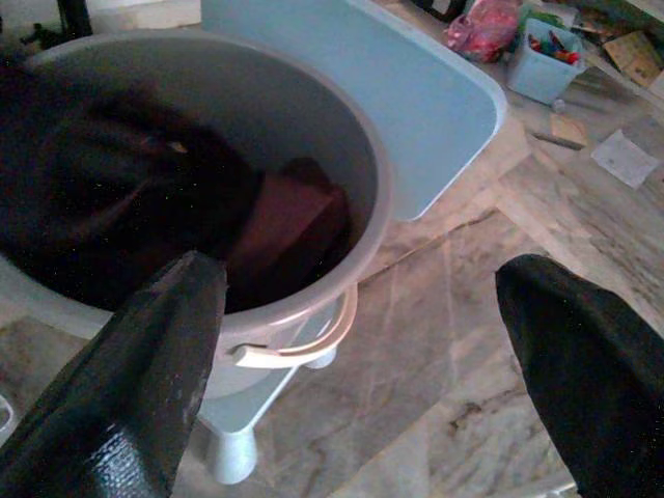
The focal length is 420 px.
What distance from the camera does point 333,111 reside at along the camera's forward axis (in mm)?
409

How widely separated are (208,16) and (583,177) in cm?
122.2

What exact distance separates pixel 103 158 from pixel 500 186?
1.120 metres

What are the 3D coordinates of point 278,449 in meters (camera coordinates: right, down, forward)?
(-0.089, 0.351, 0.721)

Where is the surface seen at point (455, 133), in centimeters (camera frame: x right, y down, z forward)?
(12.2, -10.9, 40.6)

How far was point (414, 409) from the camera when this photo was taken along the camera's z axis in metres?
0.807

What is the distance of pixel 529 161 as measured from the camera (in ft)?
4.199

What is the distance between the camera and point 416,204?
0.471 metres

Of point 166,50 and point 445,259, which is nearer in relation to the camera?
point 166,50

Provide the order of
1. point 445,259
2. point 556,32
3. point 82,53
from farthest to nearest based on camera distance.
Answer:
point 556,32 > point 445,259 > point 82,53

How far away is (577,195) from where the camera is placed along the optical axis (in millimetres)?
1233

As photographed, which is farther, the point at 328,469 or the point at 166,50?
the point at 328,469

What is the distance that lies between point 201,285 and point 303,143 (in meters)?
0.383

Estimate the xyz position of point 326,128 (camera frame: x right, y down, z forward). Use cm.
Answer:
(-0.4, -11.8, 42.1)

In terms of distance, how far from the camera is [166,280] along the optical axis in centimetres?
8.1

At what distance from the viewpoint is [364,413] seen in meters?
0.784

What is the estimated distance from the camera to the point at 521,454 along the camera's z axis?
80.0cm

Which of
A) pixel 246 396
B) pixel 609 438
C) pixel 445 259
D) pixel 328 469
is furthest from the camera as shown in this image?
pixel 445 259

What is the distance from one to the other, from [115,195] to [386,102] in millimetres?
272

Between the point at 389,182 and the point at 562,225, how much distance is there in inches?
39.33

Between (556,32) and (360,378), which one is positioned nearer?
(360,378)

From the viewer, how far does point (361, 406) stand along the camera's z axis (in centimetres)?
78.9

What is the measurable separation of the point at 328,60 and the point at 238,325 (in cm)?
31.3
